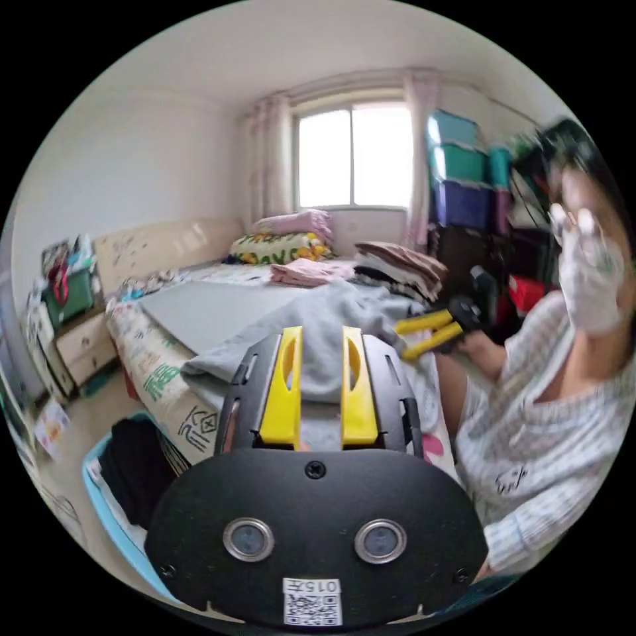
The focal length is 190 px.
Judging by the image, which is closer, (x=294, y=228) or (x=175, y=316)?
(x=175, y=316)

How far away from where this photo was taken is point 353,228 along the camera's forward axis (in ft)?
10.02

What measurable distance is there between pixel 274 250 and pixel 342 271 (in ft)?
5.11

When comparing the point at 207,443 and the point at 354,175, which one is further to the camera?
the point at 354,175

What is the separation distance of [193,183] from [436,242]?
4424mm

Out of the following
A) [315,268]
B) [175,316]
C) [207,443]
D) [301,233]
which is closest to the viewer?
[207,443]

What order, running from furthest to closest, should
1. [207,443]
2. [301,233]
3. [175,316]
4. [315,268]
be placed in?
[301,233], [315,268], [175,316], [207,443]

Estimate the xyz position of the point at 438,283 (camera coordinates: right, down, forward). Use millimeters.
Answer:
(794, -267, 1073)

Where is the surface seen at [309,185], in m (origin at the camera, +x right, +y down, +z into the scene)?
(-0.214, -2.914, 3.308)

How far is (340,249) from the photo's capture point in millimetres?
3277

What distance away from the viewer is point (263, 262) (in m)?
2.73

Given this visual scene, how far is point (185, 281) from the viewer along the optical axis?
2.03 meters

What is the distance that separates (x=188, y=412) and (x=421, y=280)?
1357 millimetres

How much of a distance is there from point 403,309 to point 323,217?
273.7 centimetres

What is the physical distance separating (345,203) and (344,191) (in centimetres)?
26.5

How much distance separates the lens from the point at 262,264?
8.845 feet

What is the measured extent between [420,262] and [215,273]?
2.53 meters

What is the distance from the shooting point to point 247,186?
3.28m

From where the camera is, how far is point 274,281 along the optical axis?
1566 mm

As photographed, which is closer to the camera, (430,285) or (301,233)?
(430,285)

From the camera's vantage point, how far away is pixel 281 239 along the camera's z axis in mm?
2661

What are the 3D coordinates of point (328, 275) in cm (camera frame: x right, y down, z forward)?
(6.8, -37.9, 145.7)

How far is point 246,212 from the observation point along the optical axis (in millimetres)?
3621
